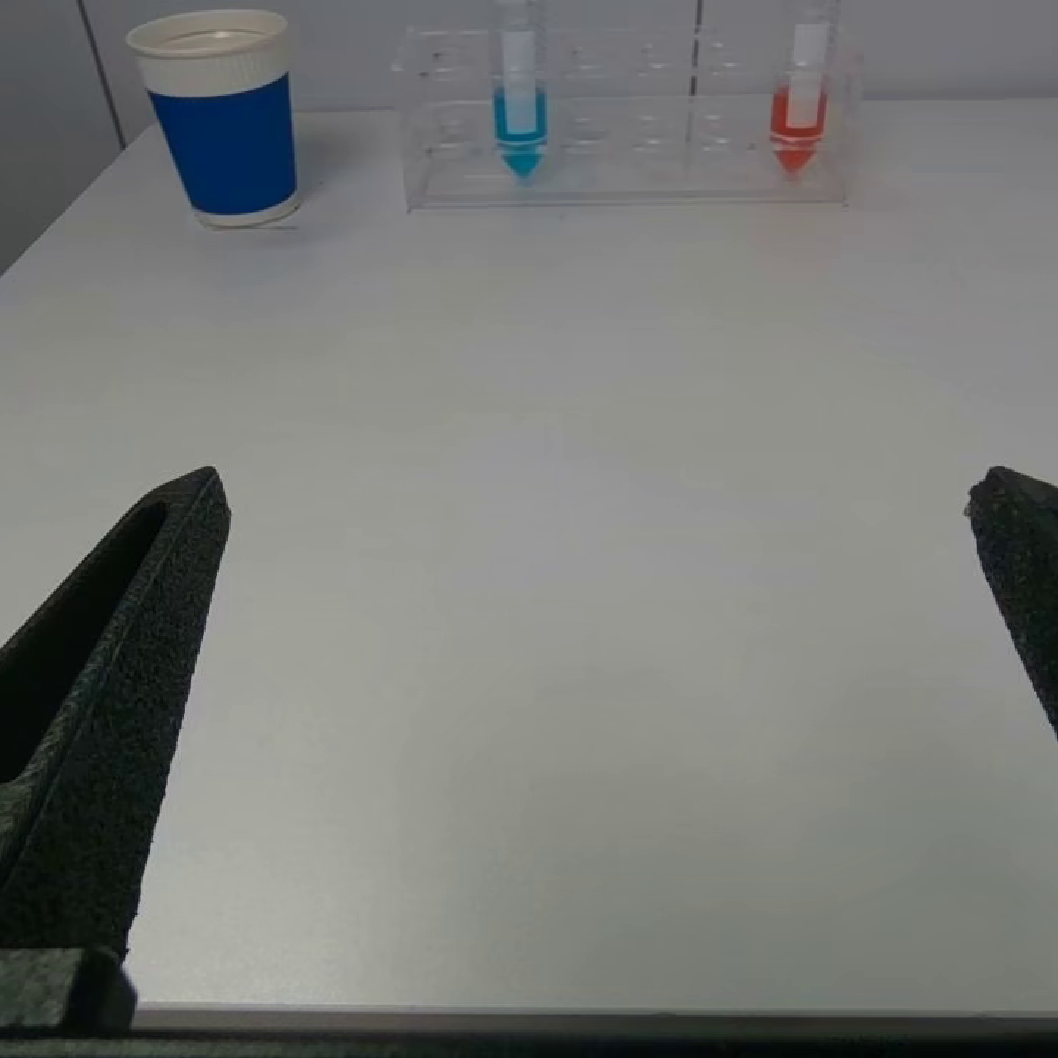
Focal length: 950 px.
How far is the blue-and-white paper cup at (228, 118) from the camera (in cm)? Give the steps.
True size ≈ 6.5 cm
Edge pixels: (160, 123), (292, 114)
Size in pixels = √((292 − 160)² + (123 − 114)²) = 132 px
Depth = focal length × true size / size in pixels = 950 × 6.5 / 132 = 46.8 cm
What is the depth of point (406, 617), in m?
0.288
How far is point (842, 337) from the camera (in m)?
0.404
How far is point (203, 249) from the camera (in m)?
0.493
